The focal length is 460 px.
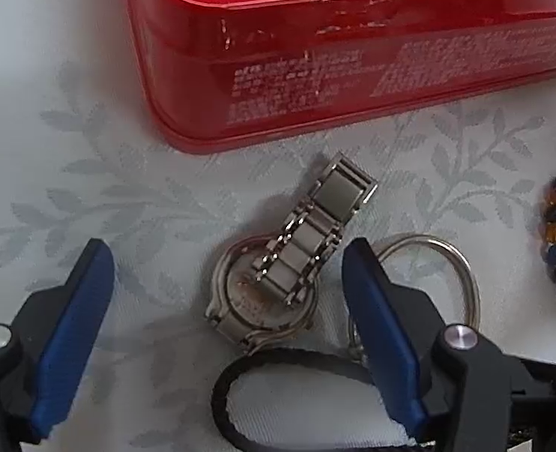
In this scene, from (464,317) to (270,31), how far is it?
4.39 inches

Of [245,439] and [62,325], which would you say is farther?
[245,439]

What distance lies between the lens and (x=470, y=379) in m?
0.07

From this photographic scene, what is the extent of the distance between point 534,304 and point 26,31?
0.688 feet

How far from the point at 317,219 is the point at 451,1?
0.226 ft

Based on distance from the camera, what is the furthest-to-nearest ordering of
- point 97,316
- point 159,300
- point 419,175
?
point 419,175 > point 159,300 > point 97,316

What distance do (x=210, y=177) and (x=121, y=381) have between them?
0.07m

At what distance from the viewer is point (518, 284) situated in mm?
150

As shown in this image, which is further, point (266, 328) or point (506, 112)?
point (506, 112)

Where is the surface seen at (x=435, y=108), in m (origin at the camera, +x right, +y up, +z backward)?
(0.059, 0.041, -0.160)

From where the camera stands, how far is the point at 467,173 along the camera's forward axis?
0.16 meters

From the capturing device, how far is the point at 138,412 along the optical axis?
0.391 feet

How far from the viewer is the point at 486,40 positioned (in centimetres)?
11.8

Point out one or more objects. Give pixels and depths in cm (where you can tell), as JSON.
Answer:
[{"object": "black braided cord", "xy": [222, 401]}, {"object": "red tin", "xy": [375, 63], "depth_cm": 11.2}, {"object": "silver watch", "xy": [286, 266], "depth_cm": 12.6}]

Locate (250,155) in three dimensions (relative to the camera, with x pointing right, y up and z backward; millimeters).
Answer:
(-8, 22, -142)

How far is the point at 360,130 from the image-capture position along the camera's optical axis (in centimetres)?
15.2

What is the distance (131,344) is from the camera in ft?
0.40

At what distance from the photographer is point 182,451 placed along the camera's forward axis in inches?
4.68
